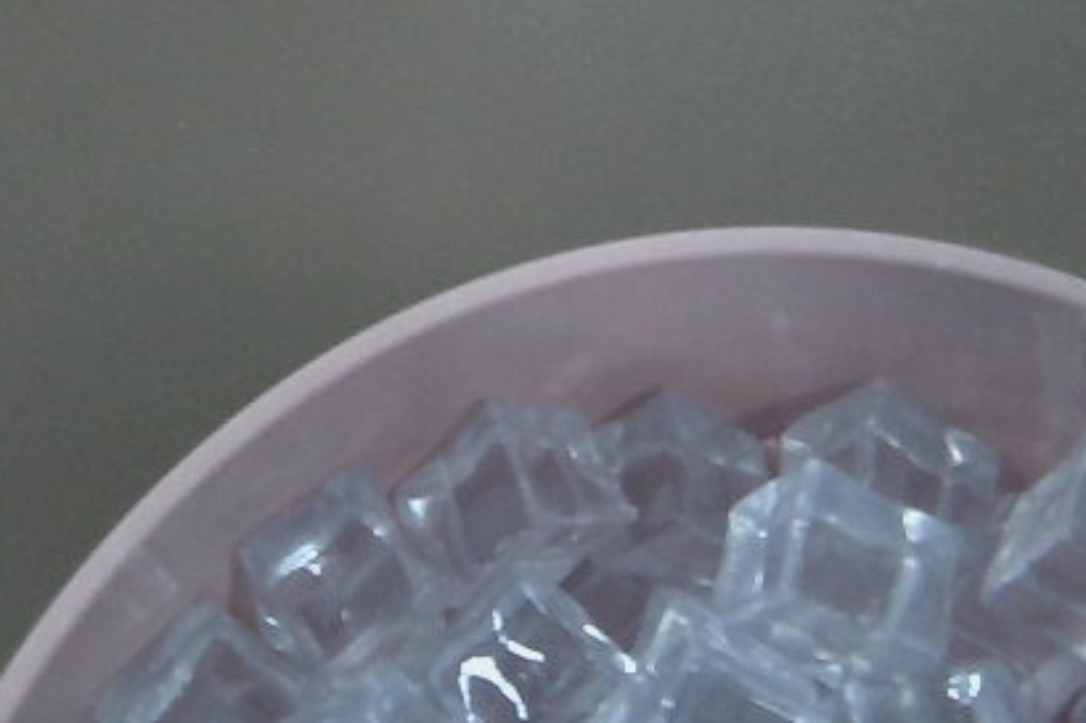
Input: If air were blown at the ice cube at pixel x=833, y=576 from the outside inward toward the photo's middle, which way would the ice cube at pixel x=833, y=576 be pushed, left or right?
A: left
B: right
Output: A: left
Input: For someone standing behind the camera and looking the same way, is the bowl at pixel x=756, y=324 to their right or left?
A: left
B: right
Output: B: right
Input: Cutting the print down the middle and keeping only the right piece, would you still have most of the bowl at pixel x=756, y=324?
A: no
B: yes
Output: B: yes
